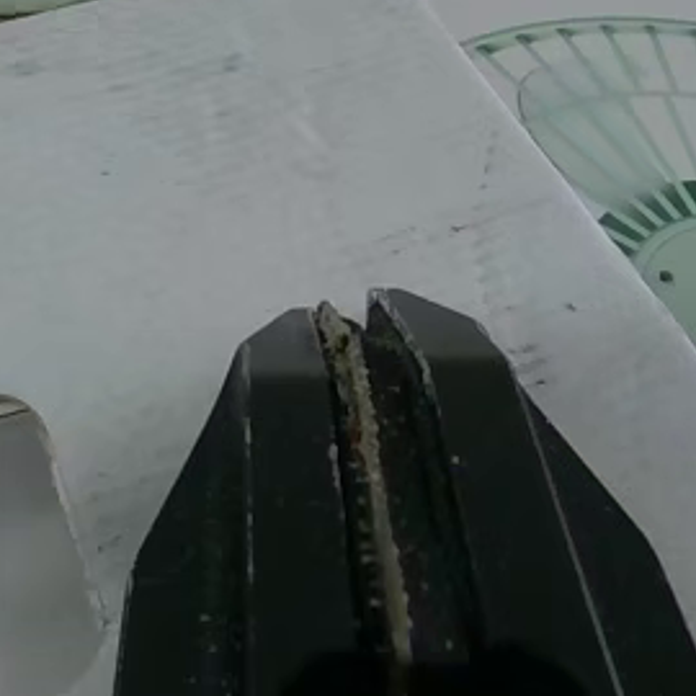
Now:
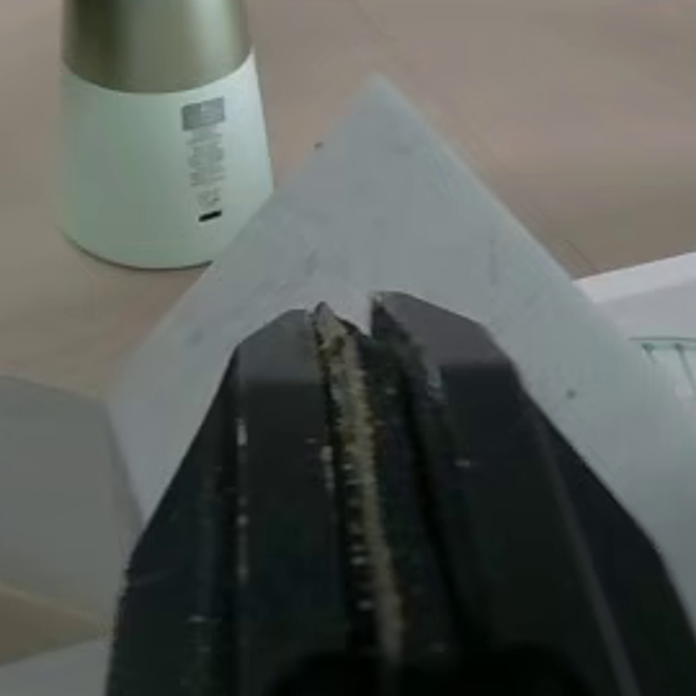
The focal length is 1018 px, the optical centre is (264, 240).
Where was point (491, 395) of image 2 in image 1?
on the gripper
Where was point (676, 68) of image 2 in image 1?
out of view
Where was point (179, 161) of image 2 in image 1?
out of view
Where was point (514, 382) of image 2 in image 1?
on the gripper
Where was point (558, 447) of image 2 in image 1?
on the gripper
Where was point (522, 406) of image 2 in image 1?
on the gripper
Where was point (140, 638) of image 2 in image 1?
on the gripper
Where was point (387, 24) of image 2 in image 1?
out of view
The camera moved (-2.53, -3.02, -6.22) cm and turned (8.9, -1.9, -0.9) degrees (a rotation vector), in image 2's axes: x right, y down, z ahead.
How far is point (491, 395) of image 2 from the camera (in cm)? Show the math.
Match in image 1: it moves with the camera, so can't triangulate
Depth ≈ 7.4 cm
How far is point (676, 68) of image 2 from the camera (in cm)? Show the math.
Match in image 1: out of view, so can't triangulate
Depth ≈ 47.9 cm
